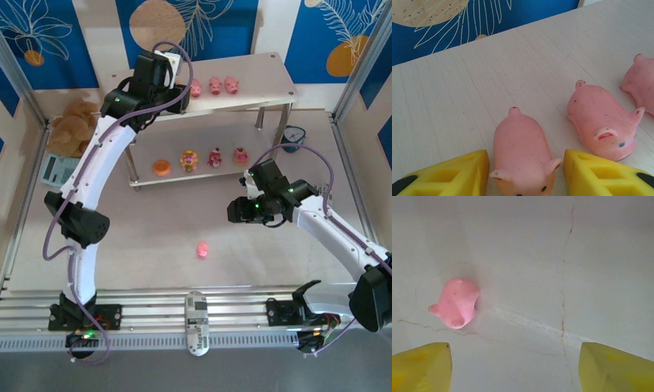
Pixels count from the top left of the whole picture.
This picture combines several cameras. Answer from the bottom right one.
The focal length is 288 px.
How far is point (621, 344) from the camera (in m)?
0.207
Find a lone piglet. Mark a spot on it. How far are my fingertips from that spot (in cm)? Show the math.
Where the fingertips would meet: pixel (515, 356), depth: about 9.4 cm
Lone piglet: pixel (456, 302), depth: about 23.2 cm
Forward = object depth - fingertip depth = 23.2 - 9.4 = 13.8 cm
Right of the fingertips: about -4.6 cm
Down from the fingertips: about 0.6 cm
Straight-line distance = sqrt(forward^2 + right^2 + down^2) = sqrt(13.8^2 + (-4.6)^2 + 0.6^2) = 14.6 cm
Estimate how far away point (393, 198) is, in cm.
27.8
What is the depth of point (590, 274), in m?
0.210
